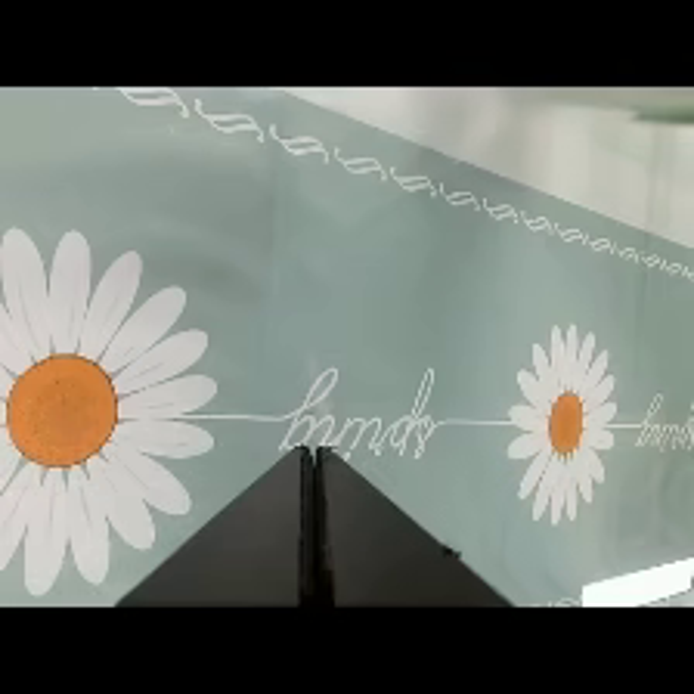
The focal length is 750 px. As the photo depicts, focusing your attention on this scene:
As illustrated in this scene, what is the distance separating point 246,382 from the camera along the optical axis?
293 mm

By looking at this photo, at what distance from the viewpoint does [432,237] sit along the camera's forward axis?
0.36 m

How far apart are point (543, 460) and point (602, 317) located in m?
0.10

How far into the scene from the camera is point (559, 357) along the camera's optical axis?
0.44 metres

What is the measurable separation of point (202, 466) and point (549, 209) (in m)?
0.26

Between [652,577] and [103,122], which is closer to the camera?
[103,122]

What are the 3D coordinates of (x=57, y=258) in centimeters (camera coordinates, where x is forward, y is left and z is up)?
(24.3, 8.7, 3.3)

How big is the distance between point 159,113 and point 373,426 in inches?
6.37

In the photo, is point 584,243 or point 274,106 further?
point 584,243

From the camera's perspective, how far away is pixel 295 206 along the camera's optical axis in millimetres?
307

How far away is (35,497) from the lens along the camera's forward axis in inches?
9.49

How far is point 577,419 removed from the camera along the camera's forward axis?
17.85 inches

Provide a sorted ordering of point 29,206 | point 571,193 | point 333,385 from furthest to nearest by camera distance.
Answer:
point 571,193
point 333,385
point 29,206

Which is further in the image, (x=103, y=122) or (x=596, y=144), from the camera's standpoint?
(x=596, y=144)

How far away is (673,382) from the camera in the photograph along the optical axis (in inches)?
21.06

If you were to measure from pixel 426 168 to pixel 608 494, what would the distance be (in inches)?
10.09

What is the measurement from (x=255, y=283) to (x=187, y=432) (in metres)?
0.06

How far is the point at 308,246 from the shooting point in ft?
1.02

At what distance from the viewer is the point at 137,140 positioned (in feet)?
0.85

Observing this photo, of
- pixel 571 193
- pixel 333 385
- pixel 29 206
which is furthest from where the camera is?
pixel 571 193

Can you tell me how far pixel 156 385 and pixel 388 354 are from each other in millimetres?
119

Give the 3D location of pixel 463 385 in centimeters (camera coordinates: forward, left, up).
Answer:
(38.1, -7.2, -1.4)

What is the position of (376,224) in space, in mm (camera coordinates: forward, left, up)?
(337, -24, 61)
